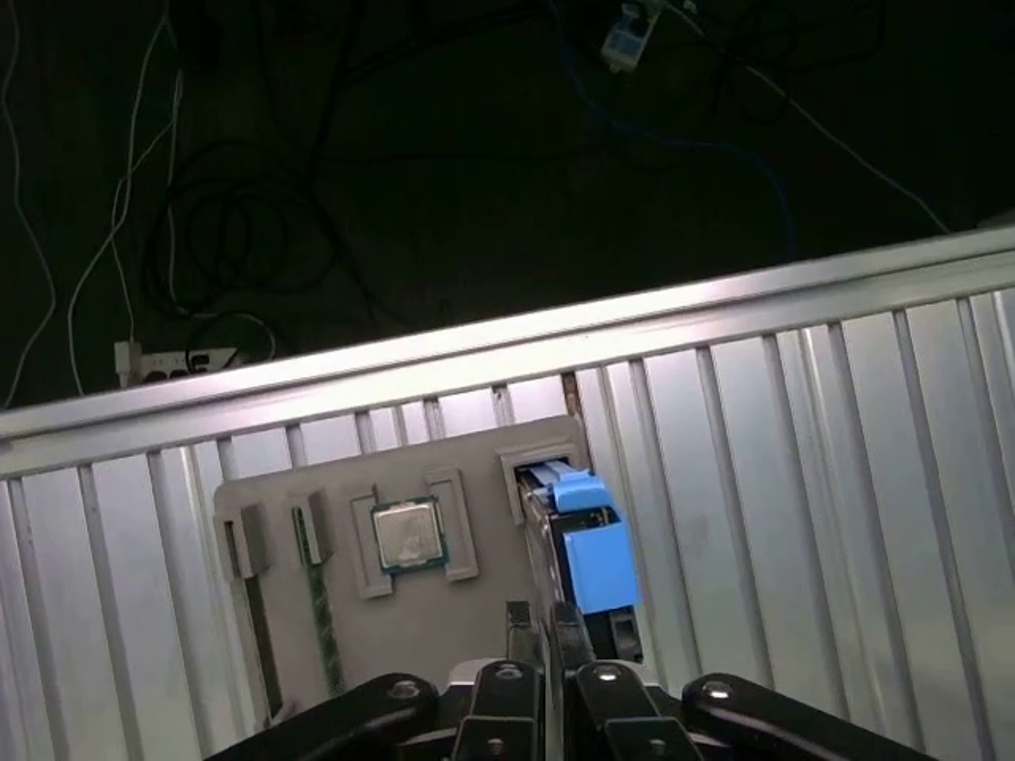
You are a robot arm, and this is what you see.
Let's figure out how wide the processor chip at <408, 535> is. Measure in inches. Roughly 1.3 in
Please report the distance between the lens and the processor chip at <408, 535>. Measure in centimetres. Roughly 33.4 cm
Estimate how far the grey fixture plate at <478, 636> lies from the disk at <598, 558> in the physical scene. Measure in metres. Roughly 0.176 m
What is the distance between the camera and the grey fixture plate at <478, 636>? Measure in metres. Roughly 0.346 m
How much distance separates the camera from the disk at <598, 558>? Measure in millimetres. Roughly 198 mm
